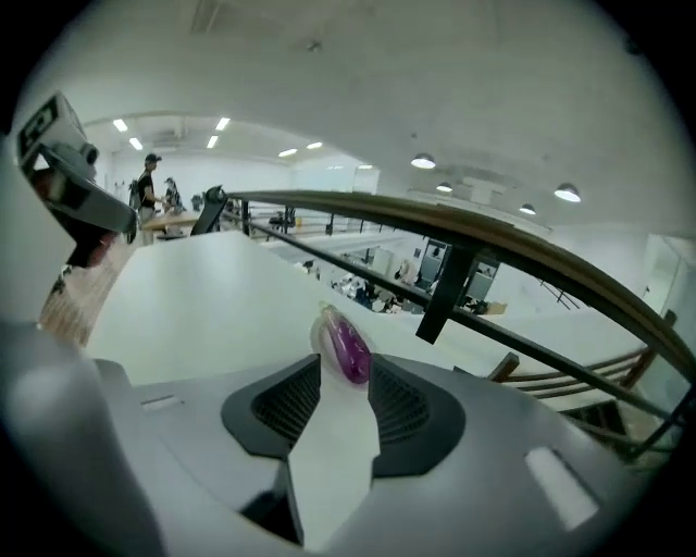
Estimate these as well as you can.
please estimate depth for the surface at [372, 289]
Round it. 612cm
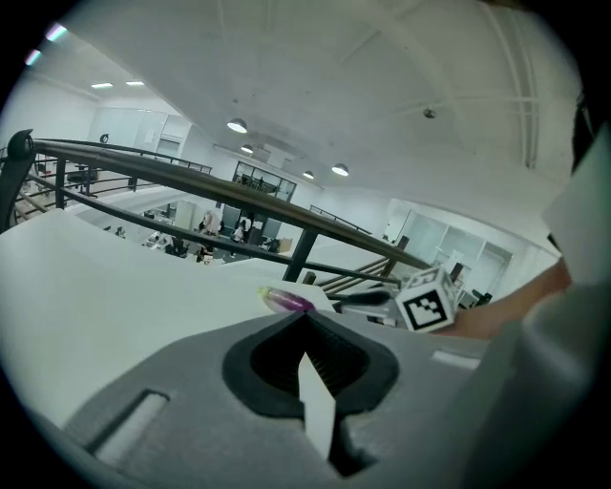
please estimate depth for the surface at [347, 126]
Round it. 345cm
